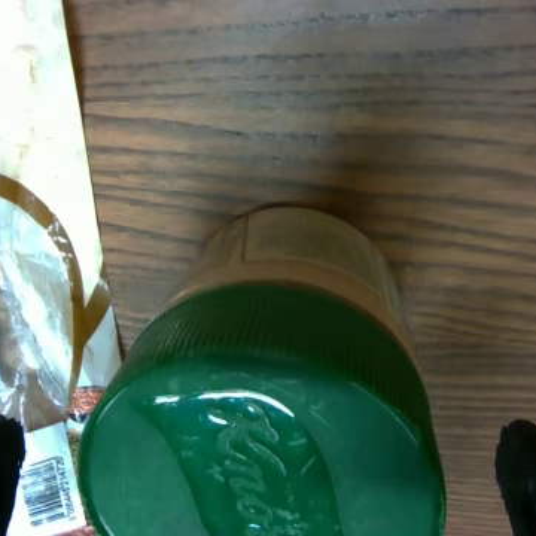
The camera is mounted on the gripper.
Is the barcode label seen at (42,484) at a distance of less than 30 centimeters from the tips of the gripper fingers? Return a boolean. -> true
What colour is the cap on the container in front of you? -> Green
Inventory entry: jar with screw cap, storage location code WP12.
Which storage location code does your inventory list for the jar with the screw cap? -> The storage location code listed for the jar is WP12.
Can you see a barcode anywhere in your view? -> Yes, there is a barcode at the lower left.
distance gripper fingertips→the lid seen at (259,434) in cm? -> 1.8
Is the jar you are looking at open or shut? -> The jar is shut, with its cap on.
